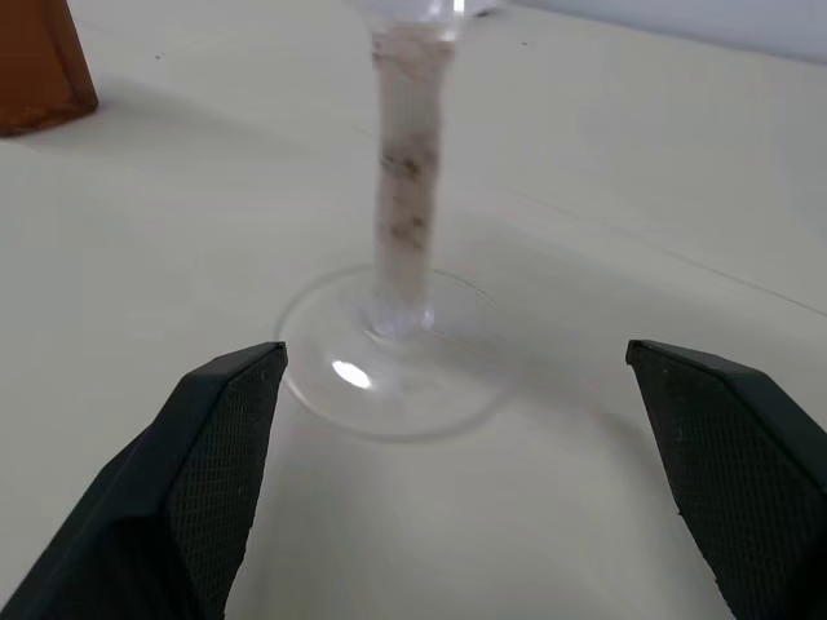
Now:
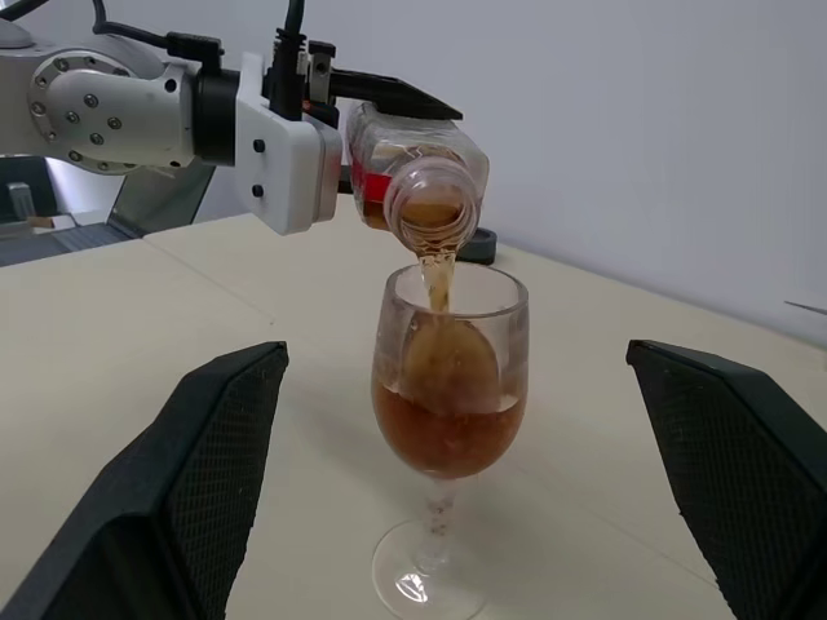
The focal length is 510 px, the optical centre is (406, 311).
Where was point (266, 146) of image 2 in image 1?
out of view
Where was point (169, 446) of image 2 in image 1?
on the gripper
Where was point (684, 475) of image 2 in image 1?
on the gripper
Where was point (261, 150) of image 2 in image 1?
out of view
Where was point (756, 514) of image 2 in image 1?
on the gripper
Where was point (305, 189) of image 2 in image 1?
out of view
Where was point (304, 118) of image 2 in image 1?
out of view
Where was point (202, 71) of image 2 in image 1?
out of view
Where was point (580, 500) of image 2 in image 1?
[631, 269]
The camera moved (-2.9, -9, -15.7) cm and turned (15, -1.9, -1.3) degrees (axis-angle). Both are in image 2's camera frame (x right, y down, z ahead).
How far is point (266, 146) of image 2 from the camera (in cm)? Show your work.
Same point in image 1: out of view, so can't triangulate
Depth by eye ≈ 20.3 cm
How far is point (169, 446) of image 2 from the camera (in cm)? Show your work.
Same point in image 1: it moves with the camera, so can't triangulate
Depth by eye ≈ 6.3 cm
